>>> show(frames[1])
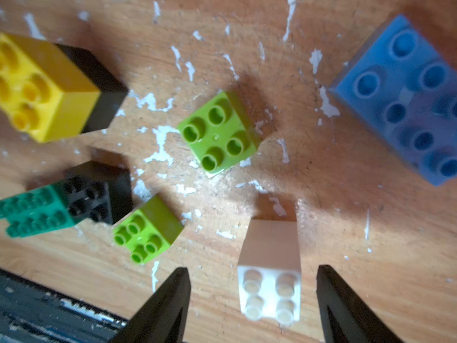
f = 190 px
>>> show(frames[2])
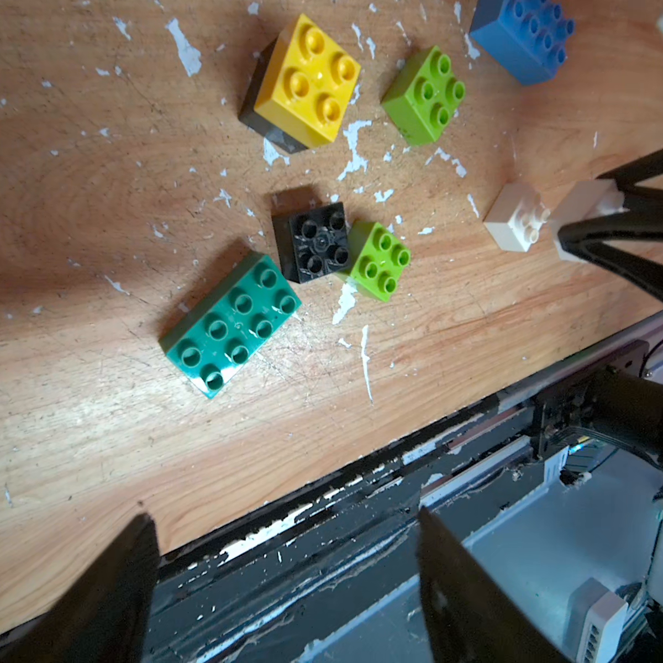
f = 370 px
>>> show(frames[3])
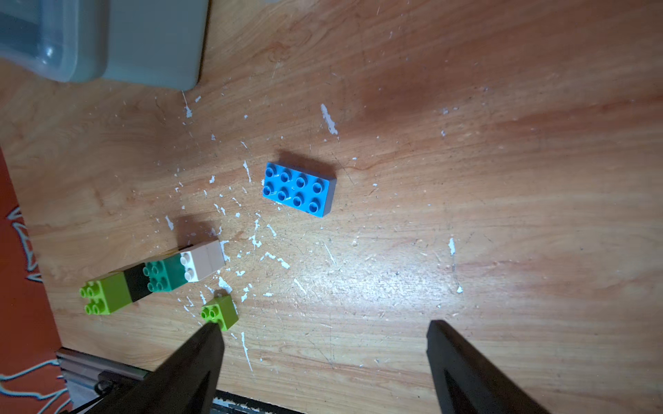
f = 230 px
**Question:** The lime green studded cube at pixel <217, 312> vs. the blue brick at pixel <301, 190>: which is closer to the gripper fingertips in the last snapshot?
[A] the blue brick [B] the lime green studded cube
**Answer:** [A]

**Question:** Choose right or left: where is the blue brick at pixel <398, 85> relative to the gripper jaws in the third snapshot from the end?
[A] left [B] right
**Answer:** [B]

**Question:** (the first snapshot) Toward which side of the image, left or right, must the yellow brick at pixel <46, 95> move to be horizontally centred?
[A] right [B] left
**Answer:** [A]

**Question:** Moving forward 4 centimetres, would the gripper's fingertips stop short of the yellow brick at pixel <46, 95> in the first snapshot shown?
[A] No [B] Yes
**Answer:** [A]

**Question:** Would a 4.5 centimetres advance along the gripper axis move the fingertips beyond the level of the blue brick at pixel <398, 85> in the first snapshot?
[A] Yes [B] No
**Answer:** [A]

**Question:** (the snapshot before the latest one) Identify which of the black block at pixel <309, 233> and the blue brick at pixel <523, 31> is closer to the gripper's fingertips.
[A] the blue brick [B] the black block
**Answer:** [B]

